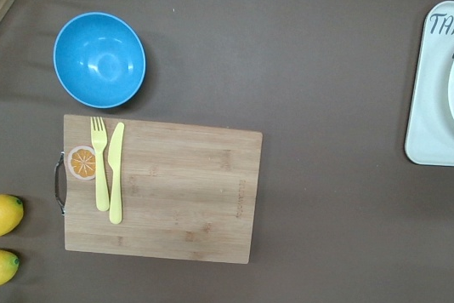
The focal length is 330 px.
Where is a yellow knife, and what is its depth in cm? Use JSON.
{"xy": [114, 150], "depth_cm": 54.8}
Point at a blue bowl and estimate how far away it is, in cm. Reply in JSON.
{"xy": [99, 58], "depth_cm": 52.1}
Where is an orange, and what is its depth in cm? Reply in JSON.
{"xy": [82, 154], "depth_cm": 54.7}
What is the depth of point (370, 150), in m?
0.580
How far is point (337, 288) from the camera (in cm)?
63.0
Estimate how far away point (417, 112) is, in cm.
56.8
